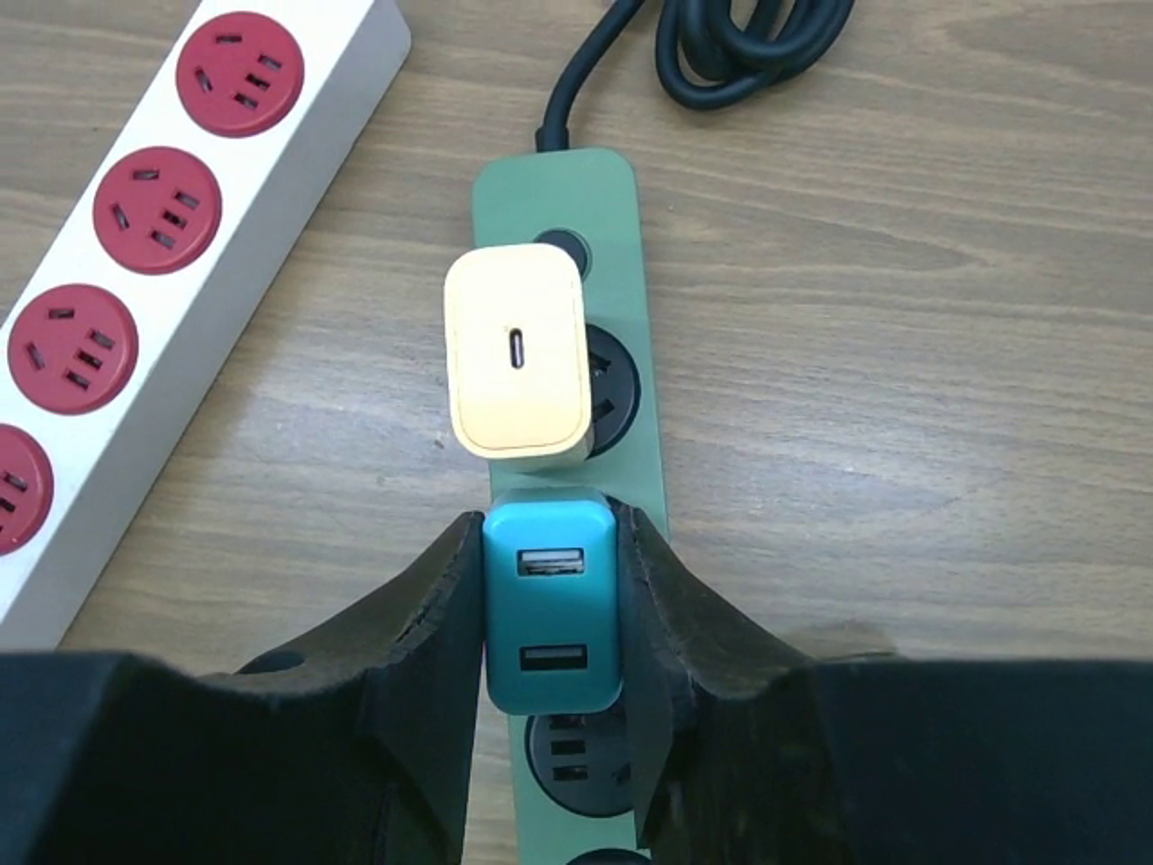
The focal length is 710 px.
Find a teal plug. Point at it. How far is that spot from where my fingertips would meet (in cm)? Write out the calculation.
Where the fingertips would meet: pixel (555, 530), depth ≈ 14.9 cm
Teal plug: pixel (550, 539), depth ≈ 12.2 cm
Forward = object depth − fingertip depth = 12.2 − 14.9 = -2.7 cm
Right of the fingertips ≈ 0.0 cm
Down from the fingertips ≈ -0.2 cm
Total distance = √(forward² + right² + down²) = √((-2.7)² + 0.0² + (-0.2)²) = 2.7 cm
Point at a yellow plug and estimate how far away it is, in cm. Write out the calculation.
Position in the image: (514, 298)
Edges: (448, 364), (586, 351)
Size in the image = √((586 − 448)² + (364 − 351)²) = 139 px
Physical size ≈ 2.5 cm
Distance from the camera = focal length × physical size / size in the image = 710 × 2.5 / 139 = 12.8 cm
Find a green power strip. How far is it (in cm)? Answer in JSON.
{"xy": [570, 190], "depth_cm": 17.7}
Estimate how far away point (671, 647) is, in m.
0.079
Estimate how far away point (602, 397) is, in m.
0.172
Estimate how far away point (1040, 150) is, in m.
0.197
